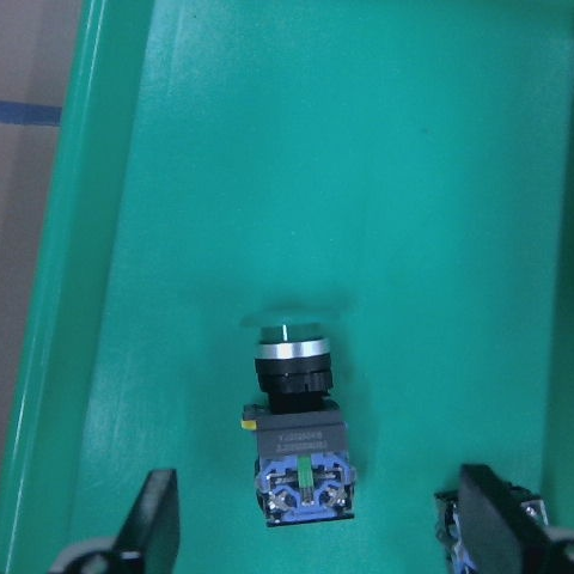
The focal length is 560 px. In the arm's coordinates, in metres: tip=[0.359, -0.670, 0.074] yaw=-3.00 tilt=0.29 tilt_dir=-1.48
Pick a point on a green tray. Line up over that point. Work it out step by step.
Green tray: at (425, 170)
Going straight down, the gripper lands at: (306, 465)
Offset right in the image ~ 0.056 m
Offset up in the image ~ 0.119 m
Image right, in the arm's axes = (cos(yaw), sin(yaw)) = (cos(-3.00), sin(-3.00)) = (-0.990, -0.141)
Image up, in the arm's axes = (-sin(yaw), cos(yaw)) = (0.141, -0.990)
Move = offset right * image right + offset up * image up = 0.056 * (-0.990, -0.141) + 0.119 * (0.141, -0.990) = (-0.039, -0.126) m
Target = tip + move = (0.359, -0.670) + (-0.039, -0.126) = (0.320, -0.796) m
Distance to move = sqrt((-0.039)**2 + (-0.126)**2) = 0.132 m
Lined up already (within 0.02 m)? 0.132 >= 0.02, so no
